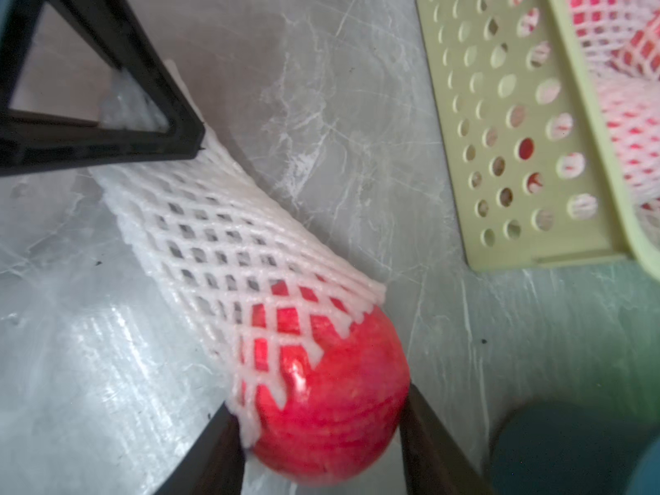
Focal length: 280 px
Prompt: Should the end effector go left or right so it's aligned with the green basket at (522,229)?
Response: right

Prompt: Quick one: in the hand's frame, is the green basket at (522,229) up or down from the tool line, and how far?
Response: up by 3.7 cm

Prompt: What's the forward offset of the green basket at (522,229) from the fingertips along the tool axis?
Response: 5.2 cm

